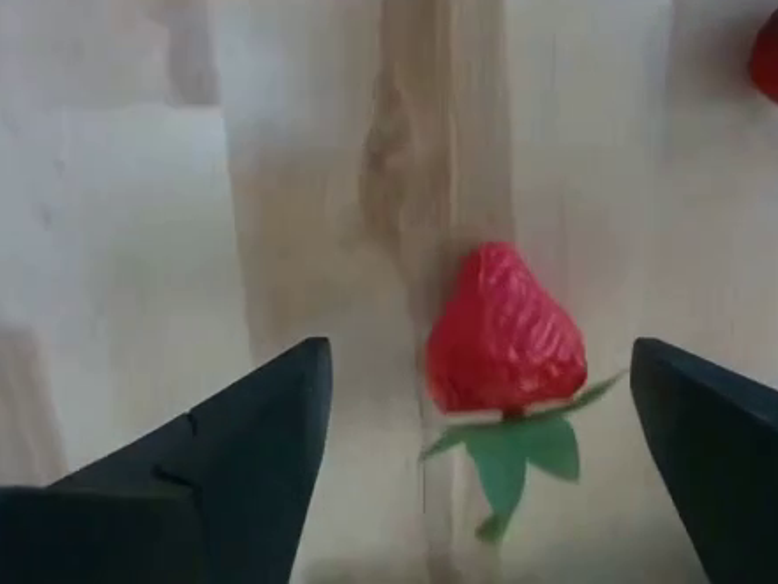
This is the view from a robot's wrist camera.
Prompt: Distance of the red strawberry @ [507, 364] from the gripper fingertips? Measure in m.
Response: 0.009 m.

